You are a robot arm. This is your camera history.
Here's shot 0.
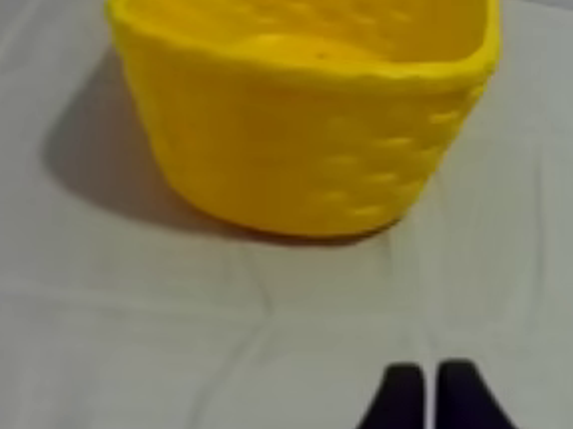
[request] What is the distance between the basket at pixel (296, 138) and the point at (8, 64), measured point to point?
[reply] 29.3cm
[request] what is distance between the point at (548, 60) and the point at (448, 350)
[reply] 33.3cm
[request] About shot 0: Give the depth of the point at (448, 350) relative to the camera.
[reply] 36.6cm
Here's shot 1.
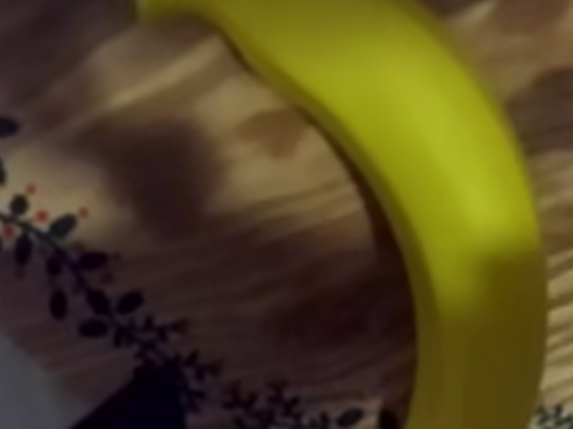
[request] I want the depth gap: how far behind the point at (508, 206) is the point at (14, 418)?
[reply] 5.0cm
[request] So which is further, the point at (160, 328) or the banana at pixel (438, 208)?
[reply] The point at (160, 328)
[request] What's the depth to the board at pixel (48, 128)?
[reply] 18.8cm
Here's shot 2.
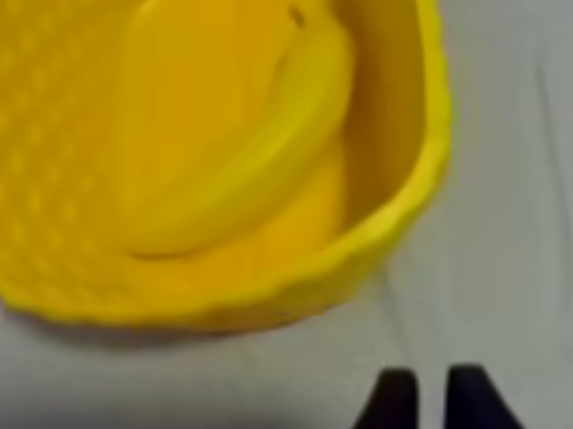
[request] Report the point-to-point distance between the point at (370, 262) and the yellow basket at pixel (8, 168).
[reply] 16.6cm
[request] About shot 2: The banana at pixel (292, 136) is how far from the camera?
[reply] 34.2cm
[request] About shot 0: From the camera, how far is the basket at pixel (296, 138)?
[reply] 35.7cm
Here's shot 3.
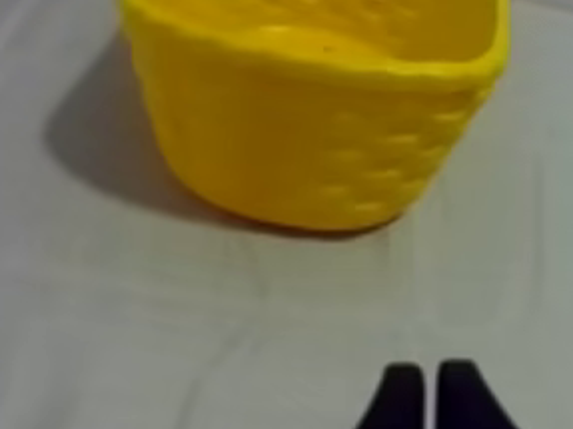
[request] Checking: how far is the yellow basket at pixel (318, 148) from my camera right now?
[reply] 36.6cm
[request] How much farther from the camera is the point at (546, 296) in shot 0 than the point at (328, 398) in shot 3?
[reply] 5.9cm
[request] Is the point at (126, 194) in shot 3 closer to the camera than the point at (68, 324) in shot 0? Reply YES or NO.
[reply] NO
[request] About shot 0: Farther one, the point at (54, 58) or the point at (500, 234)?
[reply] The point at (54, 58)
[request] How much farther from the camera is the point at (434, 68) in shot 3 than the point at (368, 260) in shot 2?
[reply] 6.9cm
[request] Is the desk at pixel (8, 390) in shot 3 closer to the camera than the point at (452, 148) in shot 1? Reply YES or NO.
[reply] NO
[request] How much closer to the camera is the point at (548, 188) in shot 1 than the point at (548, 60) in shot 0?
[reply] 40.0cm
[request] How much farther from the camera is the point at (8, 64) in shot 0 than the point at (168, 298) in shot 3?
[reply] 16.8cm
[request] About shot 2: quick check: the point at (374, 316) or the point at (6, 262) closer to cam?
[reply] The point at (6, 262)
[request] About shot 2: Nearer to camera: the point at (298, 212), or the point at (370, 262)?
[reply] The point at (370, 262)
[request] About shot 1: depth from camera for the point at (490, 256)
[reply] 16.7cm
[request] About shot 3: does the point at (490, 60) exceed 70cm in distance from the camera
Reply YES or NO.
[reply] NO
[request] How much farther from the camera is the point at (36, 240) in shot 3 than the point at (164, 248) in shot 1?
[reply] 19.6cm
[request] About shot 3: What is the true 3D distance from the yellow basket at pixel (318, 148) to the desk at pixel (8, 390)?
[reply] 18.2cm
